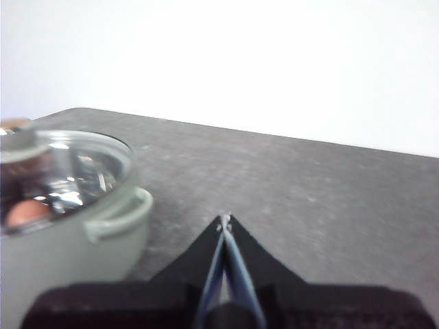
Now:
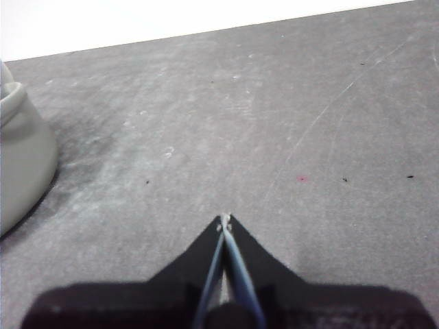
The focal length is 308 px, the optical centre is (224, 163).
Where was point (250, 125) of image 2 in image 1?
[319, 264]
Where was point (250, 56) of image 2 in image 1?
[327, 180]
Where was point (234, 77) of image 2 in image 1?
[310, 200]
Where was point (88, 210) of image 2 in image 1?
hidden
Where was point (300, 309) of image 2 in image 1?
on the gripper
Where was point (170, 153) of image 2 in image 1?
hidden
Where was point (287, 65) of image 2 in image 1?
[362, 204]
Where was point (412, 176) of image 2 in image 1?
out of view
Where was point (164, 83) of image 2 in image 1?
[244, 183]
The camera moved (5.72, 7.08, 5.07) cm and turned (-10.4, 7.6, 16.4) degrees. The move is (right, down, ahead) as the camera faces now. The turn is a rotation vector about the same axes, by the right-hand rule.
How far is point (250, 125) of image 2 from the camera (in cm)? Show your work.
Match in image 1: (319, 264)
Lens distortion: small
With the camera's turn undone = (319, 264) rotated by (10.4, -7.6, -16.4) degrees = (289, 180)
Disparity in y = 180 − 125 = 55 px
Pixels from centre = 180 − 163 = 17 px
Depth = (focal length × move down − pixels from centre × move ahead) ÷ disparity = (308 × 7.08 − 17 × 5.07) ÷ 55 = (2180.64 − 86.19) ÷ 55 = 2094.45 ÷ 55 = 38.1 cm
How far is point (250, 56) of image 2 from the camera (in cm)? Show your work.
Match in image 1: (327, 180)
Lens distortion: small
With the camera's turn undone = (327, 180) rotated by (10.4, -7.6, -16.4) degrees = (278, 101)
Disparity in y = 101 − 56 = 45 px
Pixels from centre = 101 − 163 = -62 px
Depth = (focal length × move down − pixels from centre × move ahead) ÷ disparity = (308 × 7.08 − (-62) × 5.07) ÷ 45 = (2180.64 − (-314.34)) ÷ 45 = 2494.98 ÷ 45 = 55.4 cm
